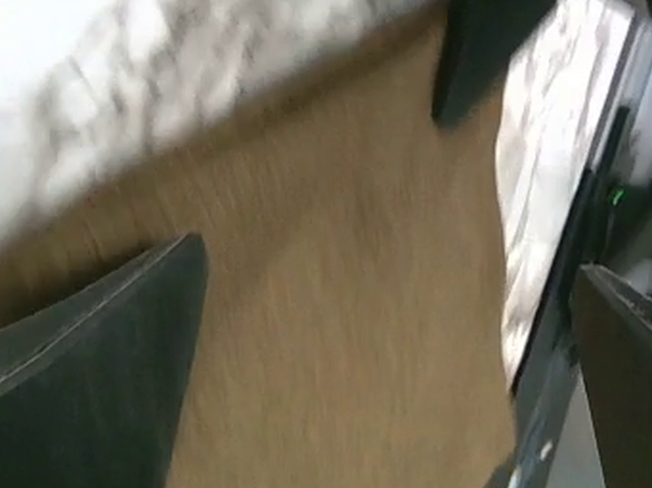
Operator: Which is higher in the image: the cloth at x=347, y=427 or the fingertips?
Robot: the fingertips
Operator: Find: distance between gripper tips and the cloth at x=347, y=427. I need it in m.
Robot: 0.121 m
